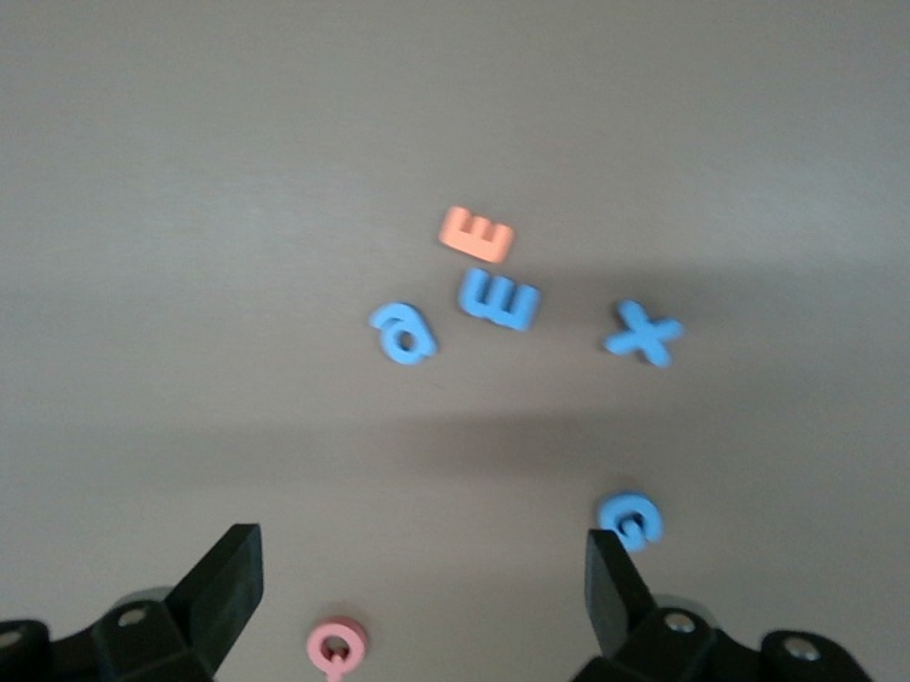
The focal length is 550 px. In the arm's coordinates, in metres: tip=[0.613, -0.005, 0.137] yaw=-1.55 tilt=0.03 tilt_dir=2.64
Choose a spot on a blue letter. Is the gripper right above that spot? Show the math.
Blue letter: at (509, 306)
Spot straight below the gripper: (444, 430)
Offset right in the picture ≈ 0.036 m
Offset up in the picture ≈ 0.067 m
Picture right, in the arm's axes = (cos(yaw), sin(yaw)) = (cos(-1.55), sin(-1.55)) = (0.021, -1.000)
Picture up, in the arm's axes = (-sin(yaw), cos(yaw)) = (1.000, 0.021)
Move = offset right × picture right + offset up × picture up = 0.036 × (0.021, -1.000) + 0.067 × (1.000, 0.021) = (0.068, -0.035) m
New position = tip + move = (0.613, -0.005) + (0.068, -0.035) = (0.681, -0.040) m
Distance to move = √(0.068² + (-0.035)²) = 0.076 m
Lined up (within 0.02 m)? 0.076 ≥ 0.02, so no
